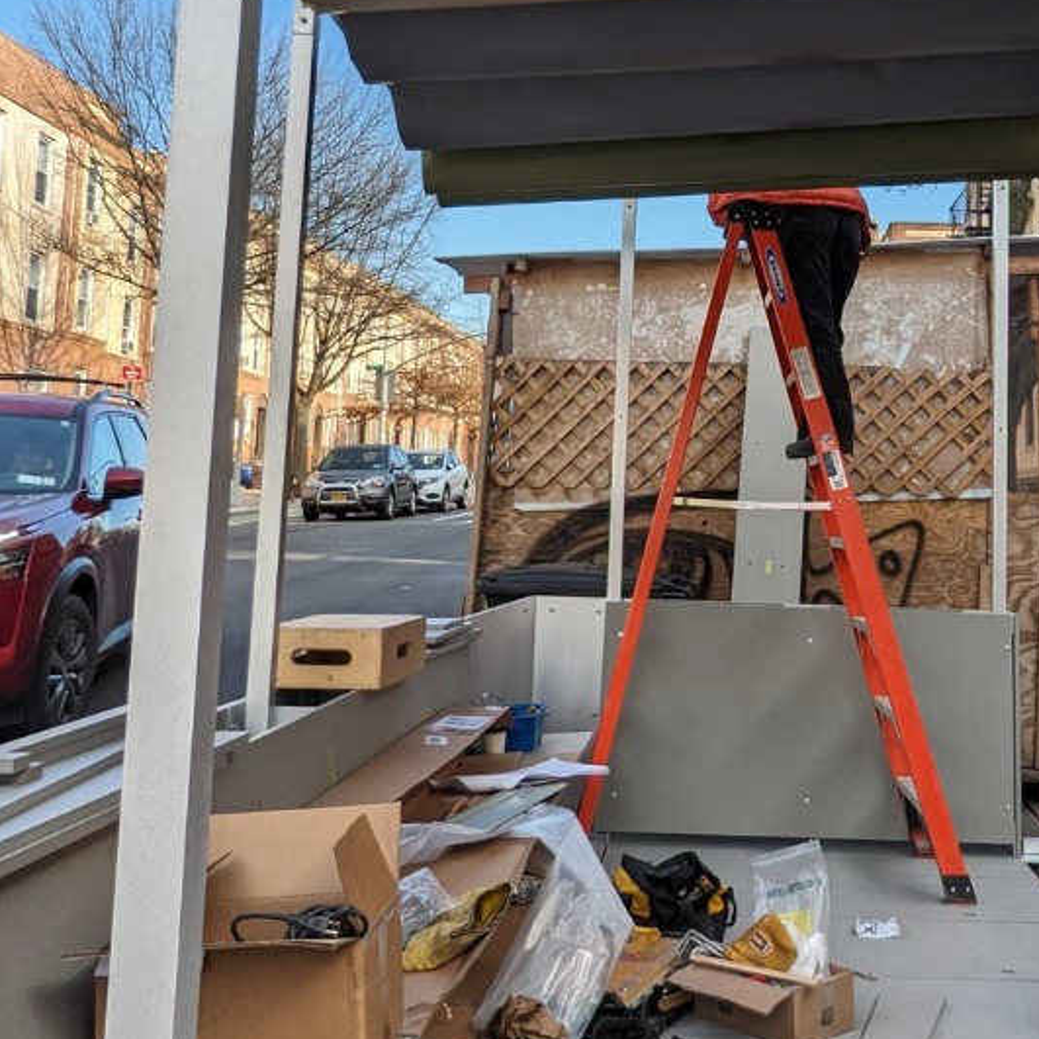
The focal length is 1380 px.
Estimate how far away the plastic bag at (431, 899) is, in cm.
252.3
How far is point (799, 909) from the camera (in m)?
3.29
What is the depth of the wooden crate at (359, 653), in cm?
332.8
